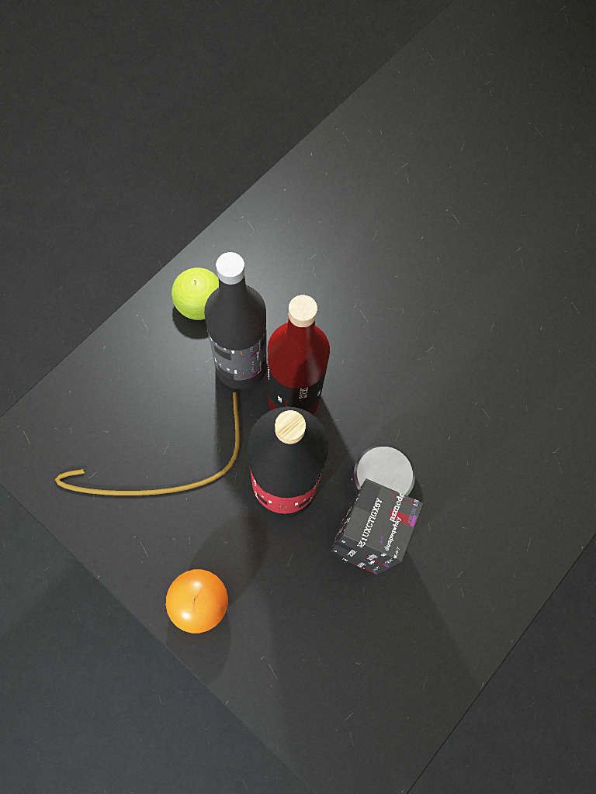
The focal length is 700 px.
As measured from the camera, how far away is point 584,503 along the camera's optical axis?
38.92 inches

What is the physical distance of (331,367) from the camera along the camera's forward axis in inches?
40.92

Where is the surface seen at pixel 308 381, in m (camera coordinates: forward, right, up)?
(0.848, 0.013, 0.019)

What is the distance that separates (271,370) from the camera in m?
0.862

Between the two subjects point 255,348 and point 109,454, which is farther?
point 109,454

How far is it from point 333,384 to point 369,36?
60.36 inches

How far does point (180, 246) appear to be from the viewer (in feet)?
6.100

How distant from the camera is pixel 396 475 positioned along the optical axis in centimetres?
95.5

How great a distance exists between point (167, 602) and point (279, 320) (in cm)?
43.9

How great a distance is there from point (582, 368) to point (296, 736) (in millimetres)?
663

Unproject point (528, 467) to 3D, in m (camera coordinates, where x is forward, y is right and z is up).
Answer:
(1.002, 0.332, -0.101)

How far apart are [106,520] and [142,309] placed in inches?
12.60

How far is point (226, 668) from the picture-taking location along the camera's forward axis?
2.957 feet

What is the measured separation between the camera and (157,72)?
2039mm

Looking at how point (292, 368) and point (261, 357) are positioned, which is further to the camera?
point (261, 357)

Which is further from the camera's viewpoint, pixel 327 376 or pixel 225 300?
pixel 327 376

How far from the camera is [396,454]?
37.97 inches
